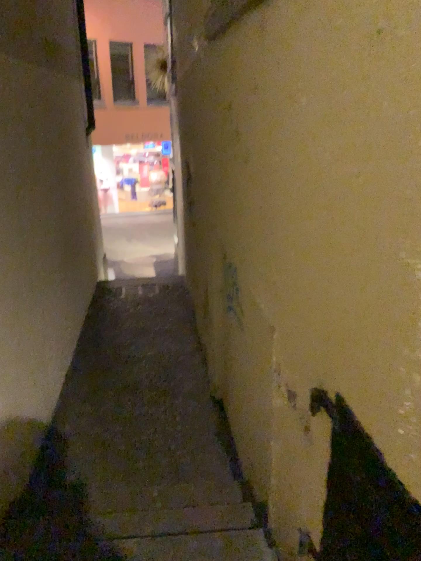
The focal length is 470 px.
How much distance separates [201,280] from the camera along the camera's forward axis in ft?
16.0

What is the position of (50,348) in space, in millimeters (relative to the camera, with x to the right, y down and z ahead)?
(-1304, 608, 3844)

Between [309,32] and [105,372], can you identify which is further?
[105,372]

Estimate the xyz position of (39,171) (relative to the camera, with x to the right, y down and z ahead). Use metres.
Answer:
(-1.39, -0.85, 3.83)

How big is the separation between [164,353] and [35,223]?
184cm

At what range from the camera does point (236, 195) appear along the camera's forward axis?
2195mm

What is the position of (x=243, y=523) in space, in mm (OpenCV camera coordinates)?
(150, 1109, 2084)

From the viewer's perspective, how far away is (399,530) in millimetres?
901

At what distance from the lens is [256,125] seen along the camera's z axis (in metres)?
1.73

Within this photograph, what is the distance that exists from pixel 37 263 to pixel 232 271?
1.69 meters

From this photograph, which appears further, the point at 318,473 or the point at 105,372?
the point at 105,372

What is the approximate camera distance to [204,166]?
372cm

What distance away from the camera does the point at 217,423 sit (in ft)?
11.6

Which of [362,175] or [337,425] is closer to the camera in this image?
[362,175]

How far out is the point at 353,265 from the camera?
1.03 m

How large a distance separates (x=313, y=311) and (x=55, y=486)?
7.14 feet

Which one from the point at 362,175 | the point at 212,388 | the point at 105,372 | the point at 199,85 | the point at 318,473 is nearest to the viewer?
the point at 362,175

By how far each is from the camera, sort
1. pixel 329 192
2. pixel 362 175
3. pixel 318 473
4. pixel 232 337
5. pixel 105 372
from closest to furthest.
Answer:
pixel 362 175, pixel 329 192, pixel 318 473, pixel 232 337, pixel 105 372

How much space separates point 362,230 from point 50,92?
4.27 meters

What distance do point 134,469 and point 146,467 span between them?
3.3 inches

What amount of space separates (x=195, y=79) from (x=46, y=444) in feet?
9.36

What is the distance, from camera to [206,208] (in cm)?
379

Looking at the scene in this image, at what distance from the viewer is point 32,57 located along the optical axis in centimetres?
390
